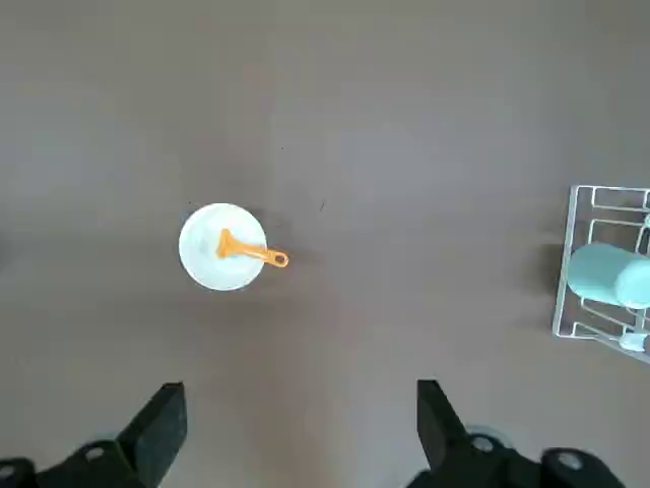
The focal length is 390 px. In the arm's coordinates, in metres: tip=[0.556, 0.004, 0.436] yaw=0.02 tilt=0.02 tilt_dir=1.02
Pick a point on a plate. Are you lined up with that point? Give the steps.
Plate: at (200, 251)
Spot straight below the gripper: (318, 252)
Error right in the picture ≈ -0.169 m
Error up in the picture ≈ 0.006 m
Picture right, in the arm's axes = (cos(yaw), sin(yaw)) = (cos(0.02), sin(0.02)) = (1.000, 0.020)
Picture up, in the arm's axes = (-sin(yaw), cos(yaw)) = (-0.020, 1.000)
Move = error right × picture right + error up × picture up = -0.169 × (1.000, 0.020) + 0.006 × (-0.020, 1.000) = (-0.169, 0.003) m
New position = tip + move = (0.556, 0.004) + (-0.169, 0.003) = (0.387, 0.007) m
Length of the move = √((-0.169)² + 0.003²) = 0.169 m
Lined up (within 0.02 m)? 0.169 ≥ 0.02, so no
